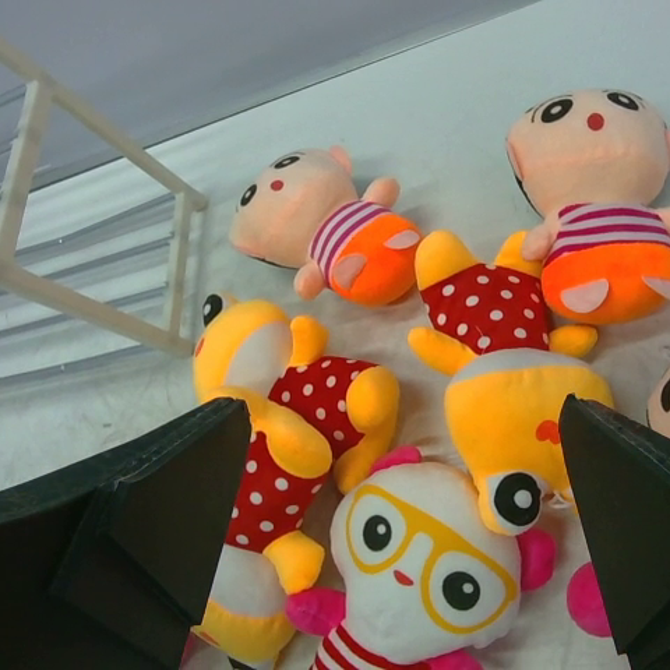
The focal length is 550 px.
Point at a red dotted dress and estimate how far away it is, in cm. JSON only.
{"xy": [489, 307], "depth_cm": 36.2}
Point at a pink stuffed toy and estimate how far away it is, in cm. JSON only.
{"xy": [433, 579], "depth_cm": 29.8}
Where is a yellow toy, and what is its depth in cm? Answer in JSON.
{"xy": [514, 369], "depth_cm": 31.4}
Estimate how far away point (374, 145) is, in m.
0.544
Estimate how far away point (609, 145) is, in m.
0.349
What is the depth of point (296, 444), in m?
0.336
